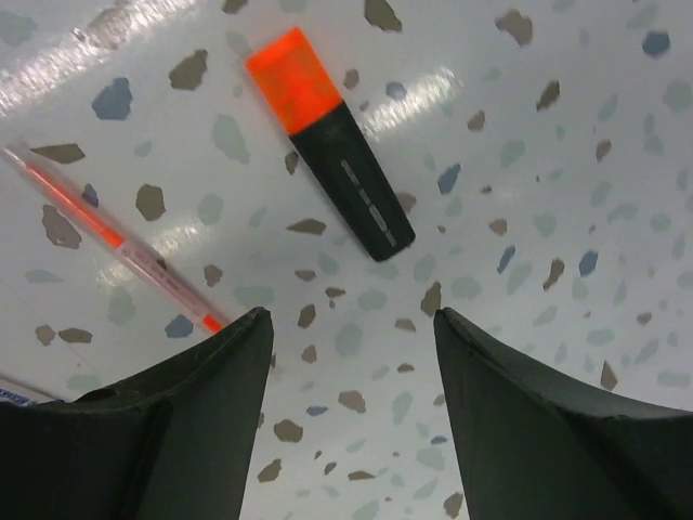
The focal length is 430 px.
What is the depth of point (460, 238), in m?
0.222
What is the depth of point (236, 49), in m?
0.171
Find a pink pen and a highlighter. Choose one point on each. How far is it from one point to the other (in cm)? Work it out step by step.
Pink pen: at (51, 183), depth: about 17.4 cm
Highlighter: at (314, 114), depth: about 17.0 cm
Gap in the image plane: about 11.2 cm
Depth gap = 17.4 - 17.0 = 0.4 cm
Distance = sqrt(gap in the image plane^2 + depth gap^2) = sqrt(11.2^2 + 0.4^2) = 11.2 cm
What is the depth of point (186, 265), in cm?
19.8
